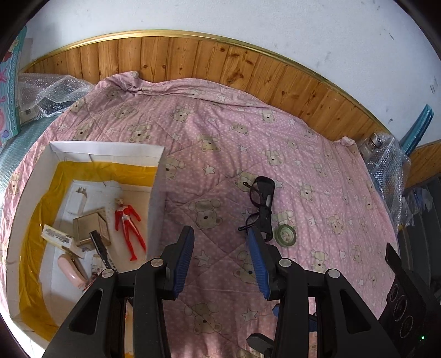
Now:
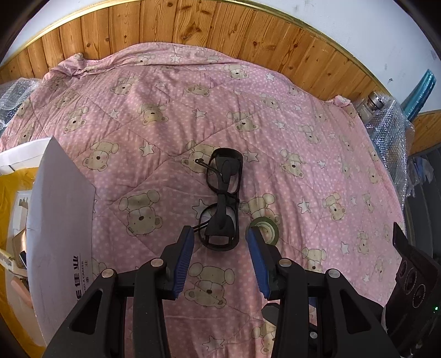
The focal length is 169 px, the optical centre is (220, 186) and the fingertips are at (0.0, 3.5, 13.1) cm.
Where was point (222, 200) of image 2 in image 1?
[263, 210]
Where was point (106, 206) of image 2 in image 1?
[177, 206]
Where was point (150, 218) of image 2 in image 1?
[213, 218]
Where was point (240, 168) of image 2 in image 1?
[273, 191]
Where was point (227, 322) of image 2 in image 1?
[261, 297]
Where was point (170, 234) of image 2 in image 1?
[227, 230]
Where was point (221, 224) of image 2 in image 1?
[263, 225]
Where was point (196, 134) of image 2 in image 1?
[241, 164]
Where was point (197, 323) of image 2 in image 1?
[240, 296]
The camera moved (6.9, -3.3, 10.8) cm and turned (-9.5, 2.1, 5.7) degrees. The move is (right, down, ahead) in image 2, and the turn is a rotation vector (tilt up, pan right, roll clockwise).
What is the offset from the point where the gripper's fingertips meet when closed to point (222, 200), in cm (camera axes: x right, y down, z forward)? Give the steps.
Match in image 1: (263, 210)
Lens distortion: small
Corrected for the turn = (263, 210) rotated by (9.5, -2.1, -5.7) degrees = (257, 178)
Parallax in x = 257 - 222 = 35 px
Pixels from centre = 257 - 220 = 37 px
Depth = (focal length × move right - pixels from centre × move ahead) / parallax = (169 × 6.9 - 37 × 10.8) / 35 = (1166.1 - 399.6) / 35 = 766.5 / 35 = 21.9 cm
Right of the camera = (x - centre x) × depth / focal length = (222 - 220) × 21.9 / 169 = 0.3 cm
Down from the camera = (y - centre y) × depth / focal length = (200 - 186) × 21.9 / 169 = 1.8 cm
Offset = (right, down, depth) - fingertips = (0.3, 1.8, 21.9) - (0.0, 3.5, 13.1) = (0.3, -1.7, 8.8) cm
Between the fingers? no
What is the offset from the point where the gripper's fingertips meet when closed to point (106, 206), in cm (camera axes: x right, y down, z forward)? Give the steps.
Match in image 1: (177, 206)
Lens distortion: too large to triangulate
Estimated depth ≈ 19.5 cm
Right of the camera ≈ -15.8 cm
Down from the camera ≈ 2.7 cm
Offset = (right, down, depth) - fingertips = (-15.8, 2.7, 19.5) - (0.0, 3.5, 13.1) = (-15.8, -0.8, 6.4) cm
Between the fingers? no
